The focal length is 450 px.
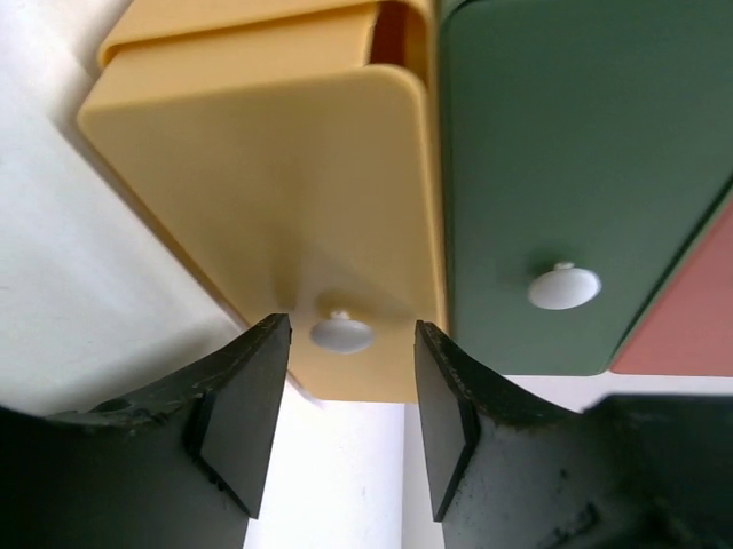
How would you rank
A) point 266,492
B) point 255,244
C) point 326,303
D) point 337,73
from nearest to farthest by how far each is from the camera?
point 337,73 < point 255,244 < point 326,303 < point 266,492

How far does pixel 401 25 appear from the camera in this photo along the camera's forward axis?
0.272 ft

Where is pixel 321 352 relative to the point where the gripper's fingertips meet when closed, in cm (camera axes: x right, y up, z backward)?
(-1.2, -1.2, -2.6)

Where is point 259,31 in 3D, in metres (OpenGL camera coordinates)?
(-0.021, 0.048, -0.087)

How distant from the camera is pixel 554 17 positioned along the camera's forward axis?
0.08 metres

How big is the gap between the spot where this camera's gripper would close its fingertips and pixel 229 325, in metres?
0.05

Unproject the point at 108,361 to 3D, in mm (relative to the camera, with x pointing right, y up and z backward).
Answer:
(-61, -20, -105)

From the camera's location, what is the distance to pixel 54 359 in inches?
3.58

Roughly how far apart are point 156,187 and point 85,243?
20 millimetres

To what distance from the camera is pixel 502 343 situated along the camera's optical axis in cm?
18.2

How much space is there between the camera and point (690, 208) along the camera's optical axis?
11.3cm

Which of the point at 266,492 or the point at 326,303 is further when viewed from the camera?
the point at 266,492

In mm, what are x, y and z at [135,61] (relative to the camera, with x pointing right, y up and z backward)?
(-48, 45, -92)

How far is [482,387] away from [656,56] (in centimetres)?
7.0

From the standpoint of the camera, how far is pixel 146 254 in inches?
4.74

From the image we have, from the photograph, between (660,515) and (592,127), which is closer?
(660,515)

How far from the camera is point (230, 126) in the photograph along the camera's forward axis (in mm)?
88

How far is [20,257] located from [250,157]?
1.88 inches

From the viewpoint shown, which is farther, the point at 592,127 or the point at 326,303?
the point at 326,303

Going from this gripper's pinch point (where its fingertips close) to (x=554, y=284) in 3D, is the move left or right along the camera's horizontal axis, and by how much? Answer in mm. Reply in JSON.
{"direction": "right", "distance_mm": 63}

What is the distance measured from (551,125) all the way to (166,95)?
79mm

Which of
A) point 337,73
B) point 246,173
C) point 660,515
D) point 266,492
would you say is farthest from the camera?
point 266,492

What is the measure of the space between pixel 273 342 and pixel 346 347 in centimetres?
3.0

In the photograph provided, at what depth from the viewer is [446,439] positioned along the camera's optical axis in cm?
8.7

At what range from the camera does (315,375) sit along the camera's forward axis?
199 millimetres

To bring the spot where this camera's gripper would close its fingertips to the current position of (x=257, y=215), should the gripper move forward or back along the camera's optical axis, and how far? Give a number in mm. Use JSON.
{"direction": "back", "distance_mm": 39}

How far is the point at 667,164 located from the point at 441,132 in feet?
0.17
